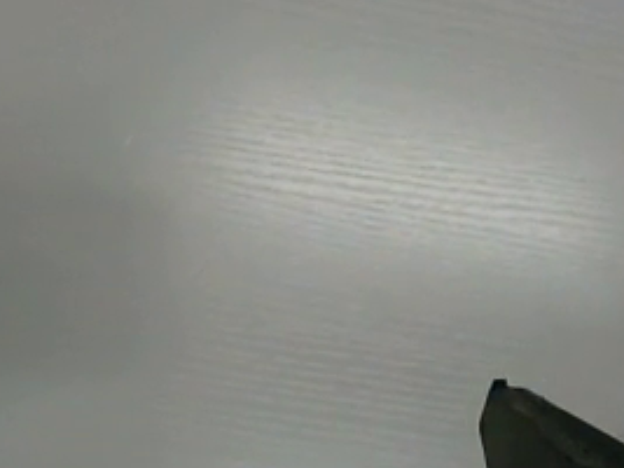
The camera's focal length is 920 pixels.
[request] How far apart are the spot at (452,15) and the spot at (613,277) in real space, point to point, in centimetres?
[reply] approx. 12.3 centimetres
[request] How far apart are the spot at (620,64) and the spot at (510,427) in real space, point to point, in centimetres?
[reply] approx. 25.9 centimetres
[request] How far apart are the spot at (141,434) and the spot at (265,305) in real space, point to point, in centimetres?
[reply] approx. 6.6 centimetres
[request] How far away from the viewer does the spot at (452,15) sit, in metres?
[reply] approx. 0.340 metres
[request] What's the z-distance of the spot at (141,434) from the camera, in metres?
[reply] approx. 0.331 metres
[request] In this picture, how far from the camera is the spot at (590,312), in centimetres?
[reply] approx. 37.1 centimetres
